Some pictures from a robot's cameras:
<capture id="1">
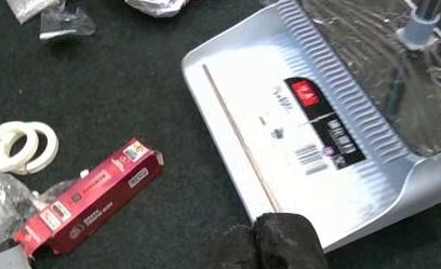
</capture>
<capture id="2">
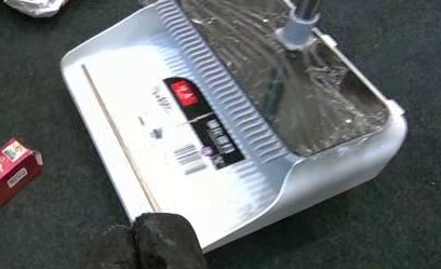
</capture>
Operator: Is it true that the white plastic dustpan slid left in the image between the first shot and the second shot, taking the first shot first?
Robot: Yes.
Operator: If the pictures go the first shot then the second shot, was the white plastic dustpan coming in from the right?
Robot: Yes.
